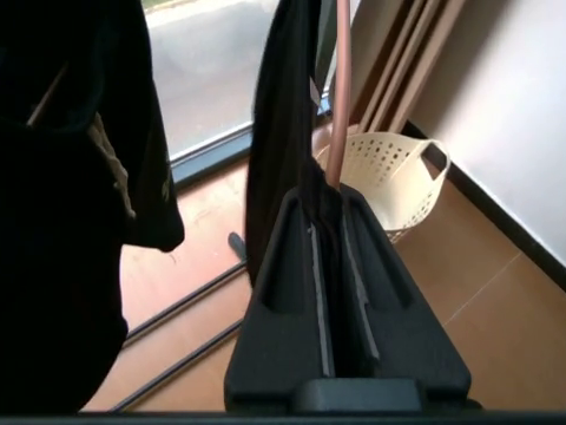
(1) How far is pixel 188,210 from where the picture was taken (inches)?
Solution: approx. 57.3 inches
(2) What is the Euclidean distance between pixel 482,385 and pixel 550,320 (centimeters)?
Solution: approx. 40.2 centimeters
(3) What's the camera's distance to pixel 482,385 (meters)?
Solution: approx. 1.232 meters
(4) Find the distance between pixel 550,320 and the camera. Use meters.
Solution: approx. 1.373 meters
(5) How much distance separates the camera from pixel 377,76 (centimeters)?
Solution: approx. 120.9 centimeters
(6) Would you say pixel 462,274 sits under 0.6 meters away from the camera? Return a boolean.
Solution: false
